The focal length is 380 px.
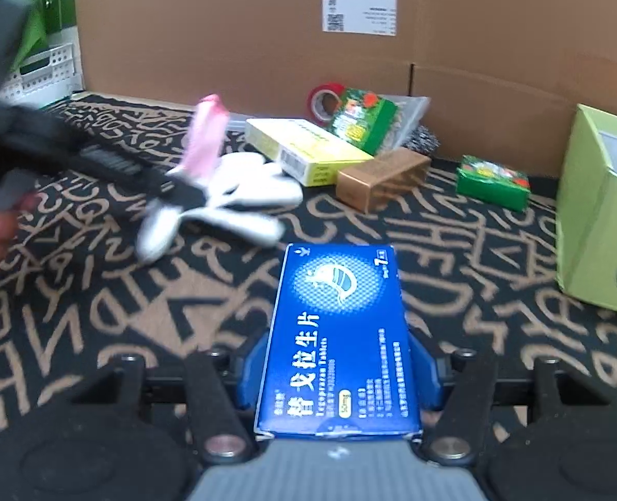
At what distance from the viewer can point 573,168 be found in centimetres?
25.1

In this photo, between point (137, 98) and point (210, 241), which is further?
point (137, 98)

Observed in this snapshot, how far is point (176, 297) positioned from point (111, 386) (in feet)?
0.437

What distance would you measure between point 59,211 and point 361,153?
265mm

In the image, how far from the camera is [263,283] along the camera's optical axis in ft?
0.722

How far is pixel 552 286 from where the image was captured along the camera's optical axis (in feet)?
0.718

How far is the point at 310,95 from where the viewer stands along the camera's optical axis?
1.322ft

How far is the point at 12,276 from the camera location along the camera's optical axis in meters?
0.215

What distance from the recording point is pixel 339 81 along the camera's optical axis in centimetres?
37.7

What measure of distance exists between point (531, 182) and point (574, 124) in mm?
75

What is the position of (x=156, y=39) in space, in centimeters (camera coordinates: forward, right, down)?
(47.9, -23.1, -31.0)

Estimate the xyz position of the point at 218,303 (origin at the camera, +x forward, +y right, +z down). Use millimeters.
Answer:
(206, -49, 29)

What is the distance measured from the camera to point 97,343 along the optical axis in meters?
0.178

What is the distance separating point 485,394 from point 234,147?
0.361 m

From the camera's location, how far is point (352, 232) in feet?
0.861

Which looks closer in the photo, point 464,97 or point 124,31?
point 464,97

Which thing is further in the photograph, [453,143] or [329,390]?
[453,143]
